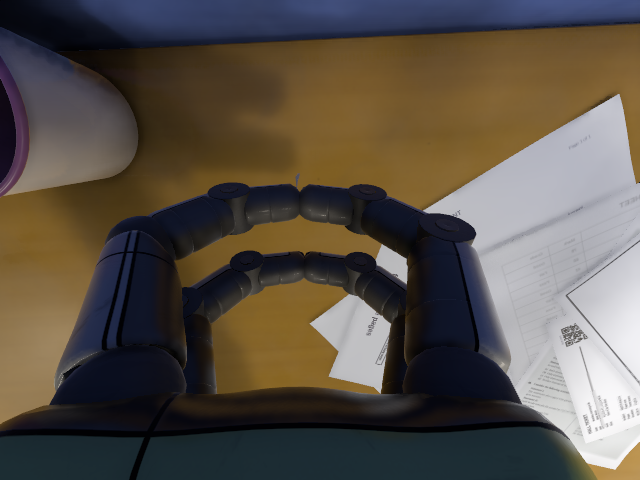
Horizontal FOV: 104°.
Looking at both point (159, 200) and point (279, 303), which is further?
point (279, 303)

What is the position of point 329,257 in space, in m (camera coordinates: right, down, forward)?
(0.005, 0.009, 0.126)

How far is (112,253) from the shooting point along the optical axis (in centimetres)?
6.2

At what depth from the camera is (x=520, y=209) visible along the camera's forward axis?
0.729 ft

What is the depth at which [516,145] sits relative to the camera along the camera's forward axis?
0.676 feet

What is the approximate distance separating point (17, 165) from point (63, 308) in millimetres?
196

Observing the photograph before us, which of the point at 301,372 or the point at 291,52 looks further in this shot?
the point at 301,372

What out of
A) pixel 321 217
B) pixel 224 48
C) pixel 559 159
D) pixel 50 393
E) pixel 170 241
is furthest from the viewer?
pixel 50 393

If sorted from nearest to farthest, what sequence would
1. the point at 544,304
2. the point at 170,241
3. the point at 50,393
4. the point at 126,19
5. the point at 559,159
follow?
the point at 170,241 → the point at 126,19 → the point at 559,159 → the point at 544,304 → the point at 50,393

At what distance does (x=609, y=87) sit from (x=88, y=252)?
45.5 cm

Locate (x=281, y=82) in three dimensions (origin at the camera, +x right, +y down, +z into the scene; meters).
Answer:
(-0.029, -0.119, 0.189)

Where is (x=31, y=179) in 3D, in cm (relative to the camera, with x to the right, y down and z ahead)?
(-15.3, -3.2, 13.2)

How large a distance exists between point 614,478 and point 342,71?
0.62 m

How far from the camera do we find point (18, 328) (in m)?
0.25

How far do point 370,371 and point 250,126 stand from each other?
0.887 feet

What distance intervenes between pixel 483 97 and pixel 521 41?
42mm

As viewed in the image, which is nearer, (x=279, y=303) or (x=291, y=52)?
(x=291, y=52)

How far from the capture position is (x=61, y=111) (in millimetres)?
132

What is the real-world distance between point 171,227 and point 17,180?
112mm

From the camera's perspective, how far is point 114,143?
0.568ft

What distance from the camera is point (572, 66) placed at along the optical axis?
0.19m

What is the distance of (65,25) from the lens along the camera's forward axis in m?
0.15

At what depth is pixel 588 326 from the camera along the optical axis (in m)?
0.26
